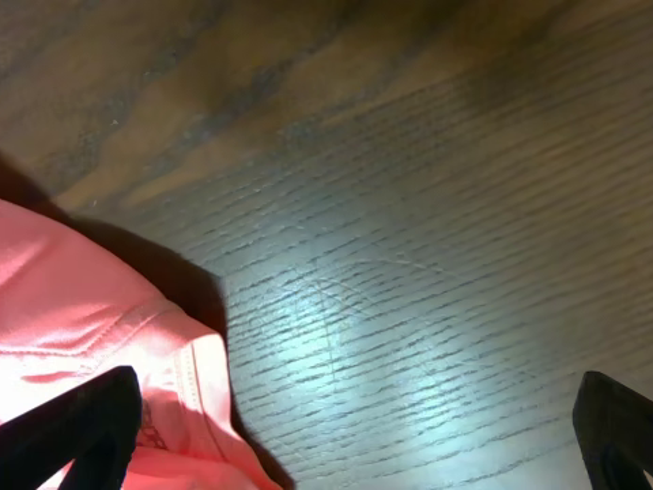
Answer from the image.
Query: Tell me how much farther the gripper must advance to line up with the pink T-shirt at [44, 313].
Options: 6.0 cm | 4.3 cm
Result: 4.3 cm
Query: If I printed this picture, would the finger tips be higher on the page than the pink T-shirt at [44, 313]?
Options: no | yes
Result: no
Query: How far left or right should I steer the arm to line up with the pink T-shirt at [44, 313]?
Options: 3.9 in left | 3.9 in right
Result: 3.9 in left
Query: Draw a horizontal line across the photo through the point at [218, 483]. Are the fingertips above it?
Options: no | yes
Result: yes
